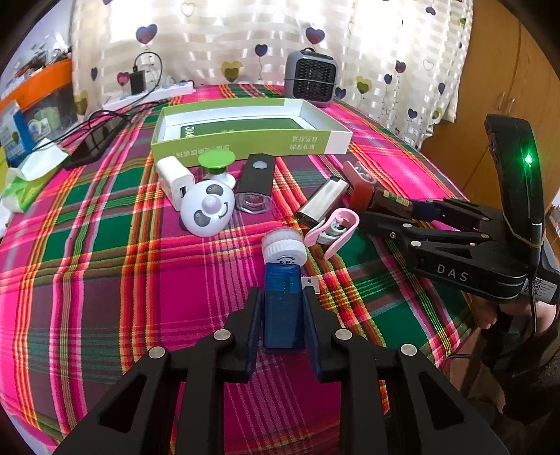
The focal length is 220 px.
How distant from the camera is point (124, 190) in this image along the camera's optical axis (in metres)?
0.175

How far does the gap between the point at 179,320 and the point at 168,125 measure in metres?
0.297

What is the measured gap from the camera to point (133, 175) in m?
0.190

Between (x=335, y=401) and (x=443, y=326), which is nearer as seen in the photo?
(x=335, y=401)

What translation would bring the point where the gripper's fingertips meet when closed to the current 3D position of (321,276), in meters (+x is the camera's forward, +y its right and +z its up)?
(0.013, 0.029, 0.008)

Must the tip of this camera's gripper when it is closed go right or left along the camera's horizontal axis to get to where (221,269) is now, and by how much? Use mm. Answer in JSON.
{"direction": "left", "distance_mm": 37}

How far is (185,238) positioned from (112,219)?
0.080 metres

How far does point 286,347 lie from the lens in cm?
10.1

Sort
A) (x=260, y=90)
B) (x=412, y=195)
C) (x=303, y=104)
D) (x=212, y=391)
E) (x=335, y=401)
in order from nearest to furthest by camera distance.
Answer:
(x=212, y=391) → (x=335, y=401) → (x=412, y=195) → (x=303, y=104) → (x=260, y=90)

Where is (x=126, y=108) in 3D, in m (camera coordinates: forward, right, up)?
(0.364, -0.382, 0.323)

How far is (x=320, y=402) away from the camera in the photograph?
90 millimetres

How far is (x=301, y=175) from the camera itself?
8.66 inches

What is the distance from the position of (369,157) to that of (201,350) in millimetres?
311

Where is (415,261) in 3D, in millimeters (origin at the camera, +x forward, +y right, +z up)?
(109, 81, -14)

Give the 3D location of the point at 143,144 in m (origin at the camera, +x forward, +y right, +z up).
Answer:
(0.235, -0.188, 0.129)

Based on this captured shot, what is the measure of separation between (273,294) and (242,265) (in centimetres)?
3.7

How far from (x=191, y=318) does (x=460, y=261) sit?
155mm

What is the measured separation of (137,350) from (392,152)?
1.377 ft

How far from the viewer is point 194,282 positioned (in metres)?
0.128

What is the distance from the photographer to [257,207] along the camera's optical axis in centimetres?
16.7

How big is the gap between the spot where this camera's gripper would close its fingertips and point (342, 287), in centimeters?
4.4

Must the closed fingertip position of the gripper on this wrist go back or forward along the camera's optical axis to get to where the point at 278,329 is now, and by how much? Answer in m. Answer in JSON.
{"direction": "back", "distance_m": 0.028}

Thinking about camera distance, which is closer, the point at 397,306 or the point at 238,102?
the point at 397,306

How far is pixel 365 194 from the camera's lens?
173 millimetres

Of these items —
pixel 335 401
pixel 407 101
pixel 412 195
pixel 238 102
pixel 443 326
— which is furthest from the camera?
pixel 407 101

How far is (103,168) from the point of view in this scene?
196 mm
